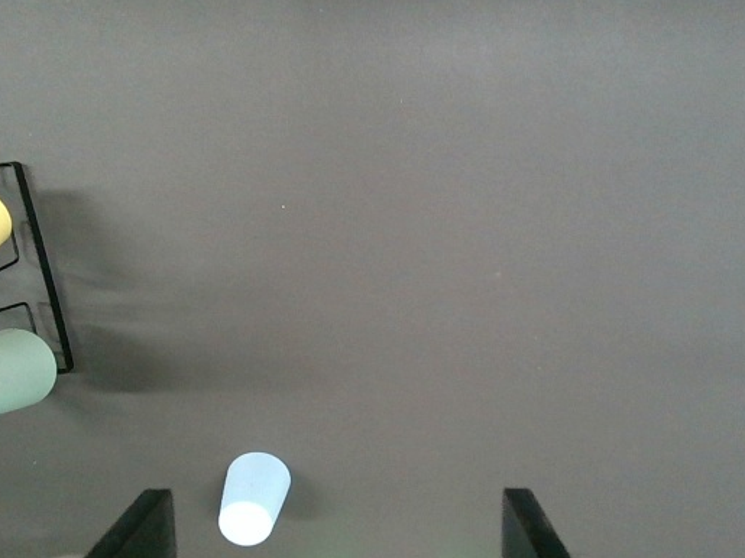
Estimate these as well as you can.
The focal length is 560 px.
How wide must the gripper open to fit around the blue cup at [253, 498]?
(A) 31 mm (B) 67 mm
(B)
What is the real-world size of the blue cup at [253, 498] at its longest?
(A) 349 mm (B) 192 mm (C) 105 mm (D) 637 mm
(C)
What distance separates the blue cup at [253, 498] from the camera?
(A) 1024 mm (B) 596 mm (C) 3027 mm (D) 1761 mm
(B)
